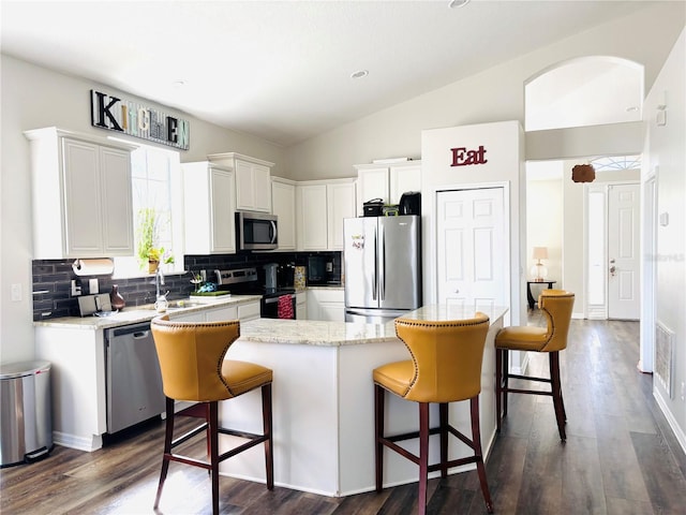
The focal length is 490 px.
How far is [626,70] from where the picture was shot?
6949 mm

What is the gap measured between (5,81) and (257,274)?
341 cm

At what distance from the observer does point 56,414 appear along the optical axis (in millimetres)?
3477

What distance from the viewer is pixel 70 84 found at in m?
3.76

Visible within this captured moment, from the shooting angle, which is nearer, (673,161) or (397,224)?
(673,161)

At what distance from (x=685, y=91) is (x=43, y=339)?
4.79 meters

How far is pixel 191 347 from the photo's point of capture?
7.57ft

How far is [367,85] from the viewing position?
5375 millimetres

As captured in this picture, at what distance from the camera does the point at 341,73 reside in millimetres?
4906

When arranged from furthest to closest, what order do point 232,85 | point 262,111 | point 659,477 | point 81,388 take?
point 262,111 > point 232,85 > point 81,388 > point 659,477

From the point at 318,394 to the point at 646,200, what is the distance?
13.9 feet

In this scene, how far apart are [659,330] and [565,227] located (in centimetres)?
528

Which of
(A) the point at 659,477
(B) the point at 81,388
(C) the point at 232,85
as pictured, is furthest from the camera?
(C) the point at 232,85

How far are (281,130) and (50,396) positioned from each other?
13.1 ft

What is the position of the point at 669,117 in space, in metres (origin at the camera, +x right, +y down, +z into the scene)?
(2.55, -1.09, 3.81)

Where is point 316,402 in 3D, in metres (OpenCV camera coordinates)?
(-0.14, 0.80, 2.67)

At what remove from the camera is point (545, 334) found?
11.2ft

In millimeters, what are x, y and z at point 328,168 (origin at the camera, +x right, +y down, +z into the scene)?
(-199, -1216, 6695)

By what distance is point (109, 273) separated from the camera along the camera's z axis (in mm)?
4020

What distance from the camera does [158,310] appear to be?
3938mm

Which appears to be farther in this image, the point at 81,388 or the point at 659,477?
the point at 81,388

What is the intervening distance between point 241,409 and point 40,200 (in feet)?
6.92

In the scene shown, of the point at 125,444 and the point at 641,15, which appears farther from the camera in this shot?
the point at 641,15
